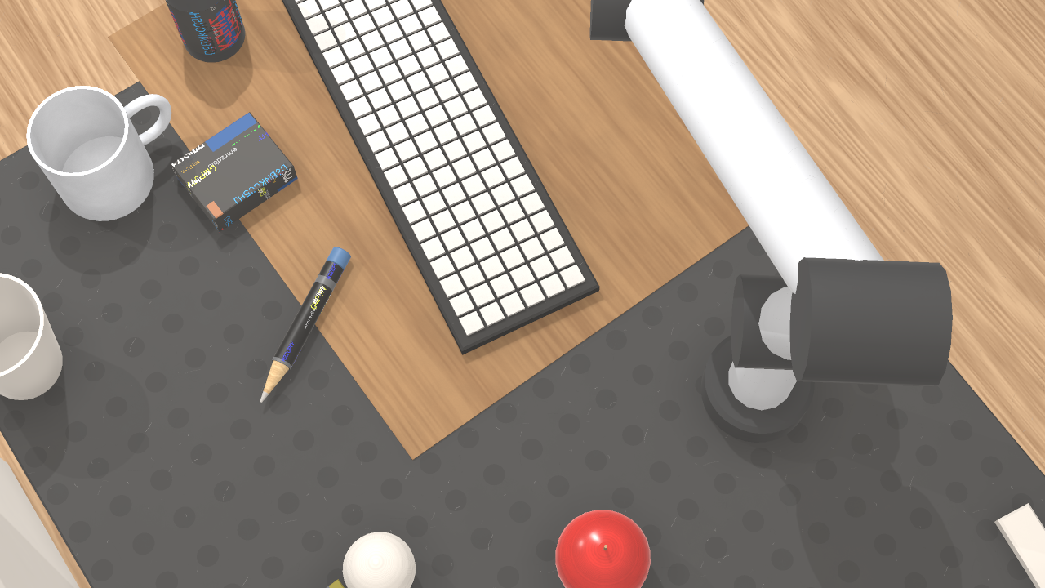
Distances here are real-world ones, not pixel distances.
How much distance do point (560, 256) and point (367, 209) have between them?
177 millimetres

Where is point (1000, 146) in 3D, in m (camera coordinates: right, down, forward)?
(0.656, -0.202, 2.012)

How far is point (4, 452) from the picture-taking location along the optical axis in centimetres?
185.7

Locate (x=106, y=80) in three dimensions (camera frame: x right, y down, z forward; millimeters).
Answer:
(-581, -298, 2049)

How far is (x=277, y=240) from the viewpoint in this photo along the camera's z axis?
1.276m

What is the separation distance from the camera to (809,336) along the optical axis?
30.63 inches

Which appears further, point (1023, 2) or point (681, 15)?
point (1023, 2)

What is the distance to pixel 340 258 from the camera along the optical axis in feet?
4.107

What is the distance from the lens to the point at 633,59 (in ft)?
4.397

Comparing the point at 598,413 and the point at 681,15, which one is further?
the point at 598,413

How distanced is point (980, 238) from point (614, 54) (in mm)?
828

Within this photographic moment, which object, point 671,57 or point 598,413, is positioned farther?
point 598,413

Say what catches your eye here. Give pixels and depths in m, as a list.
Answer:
- marker (306, 318): 1.232 m
- keyboard (445, 163): 1.284 m

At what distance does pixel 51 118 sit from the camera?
1.245m

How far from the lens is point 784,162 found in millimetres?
857

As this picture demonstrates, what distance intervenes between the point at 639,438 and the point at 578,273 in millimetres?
149

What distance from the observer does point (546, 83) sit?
1331 mm

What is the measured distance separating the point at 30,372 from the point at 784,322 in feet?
1.990
